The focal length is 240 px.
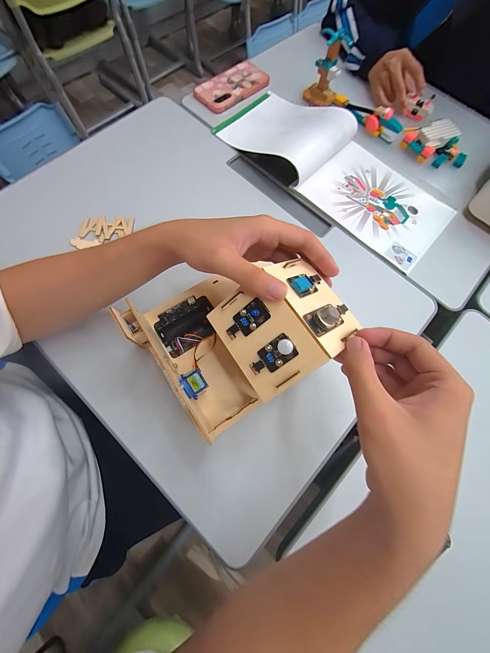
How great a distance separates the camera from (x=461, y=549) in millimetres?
425

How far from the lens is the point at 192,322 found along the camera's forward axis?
33.4cm

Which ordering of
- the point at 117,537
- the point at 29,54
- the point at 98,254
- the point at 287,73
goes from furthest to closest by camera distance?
the point at 29,54, the point at 287,73, the point at 117,537, the point at 98,254

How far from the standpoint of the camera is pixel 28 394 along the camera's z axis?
375mm

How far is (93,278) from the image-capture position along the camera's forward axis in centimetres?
27.5

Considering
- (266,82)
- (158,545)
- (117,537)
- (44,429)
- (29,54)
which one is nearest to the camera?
(44,429)

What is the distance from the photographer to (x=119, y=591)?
0.743 metres

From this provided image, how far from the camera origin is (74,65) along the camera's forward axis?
1376mm

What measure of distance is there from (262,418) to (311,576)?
0.170 meters

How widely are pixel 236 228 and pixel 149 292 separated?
9.37 inches

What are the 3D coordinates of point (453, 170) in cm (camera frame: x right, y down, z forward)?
(42.1, -31.5, 49.2)

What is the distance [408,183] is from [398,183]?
0.075 ft

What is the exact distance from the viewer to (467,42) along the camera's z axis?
0.530 metres

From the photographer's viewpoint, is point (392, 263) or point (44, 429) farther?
point (392, 263)

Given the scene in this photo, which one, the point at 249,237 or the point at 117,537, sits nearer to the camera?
the point at 249,237

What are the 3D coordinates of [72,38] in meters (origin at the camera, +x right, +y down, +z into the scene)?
(-0.684, -1.148, 0.971)

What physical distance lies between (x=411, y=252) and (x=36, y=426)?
0.650m

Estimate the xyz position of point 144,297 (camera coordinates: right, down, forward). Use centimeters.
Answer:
(-17.0, -4.8, 41.3)

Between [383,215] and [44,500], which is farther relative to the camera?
[383,215]

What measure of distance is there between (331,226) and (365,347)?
1.036 feet

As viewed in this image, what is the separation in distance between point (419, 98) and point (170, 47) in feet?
5.490

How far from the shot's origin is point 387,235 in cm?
44.0

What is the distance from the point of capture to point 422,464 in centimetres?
15.5
